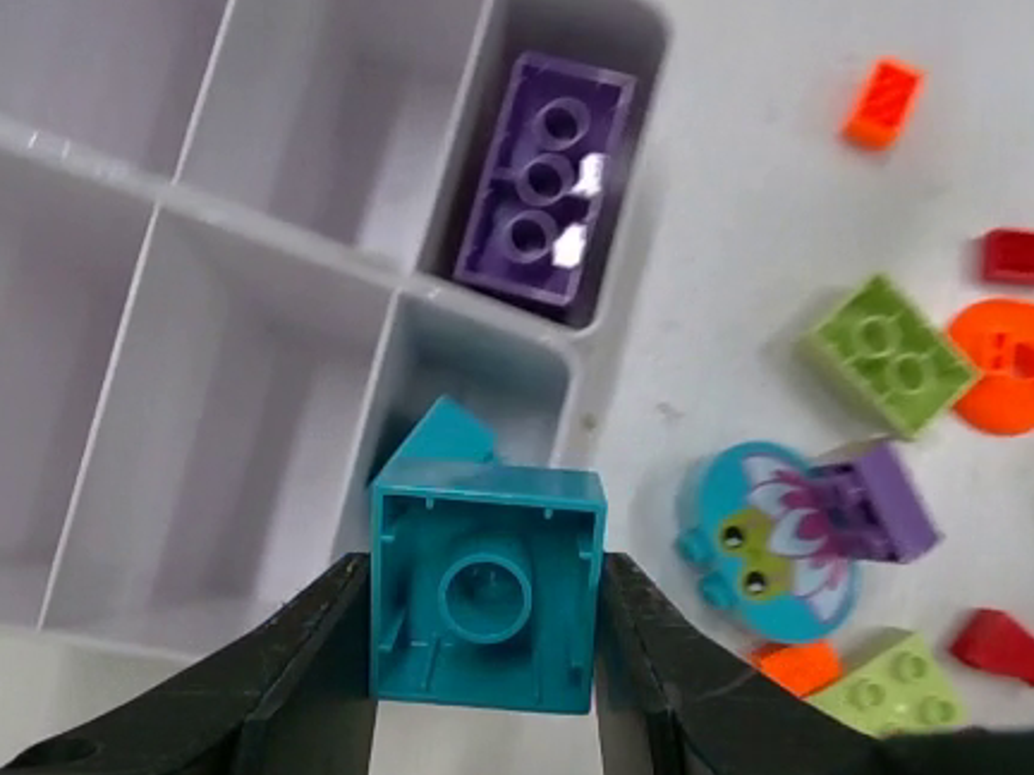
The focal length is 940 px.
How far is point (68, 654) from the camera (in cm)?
29.9
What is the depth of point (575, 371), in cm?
24.1
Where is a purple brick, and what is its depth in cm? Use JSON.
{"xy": [551, 175], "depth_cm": 25.1}
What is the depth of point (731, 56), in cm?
32.1
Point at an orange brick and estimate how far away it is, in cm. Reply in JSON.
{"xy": [886, 99], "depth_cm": 31.1}
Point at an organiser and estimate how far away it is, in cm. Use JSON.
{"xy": [142, 312], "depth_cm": 19.9}
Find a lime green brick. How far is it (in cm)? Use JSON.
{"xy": [877, 348], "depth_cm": 30.1}
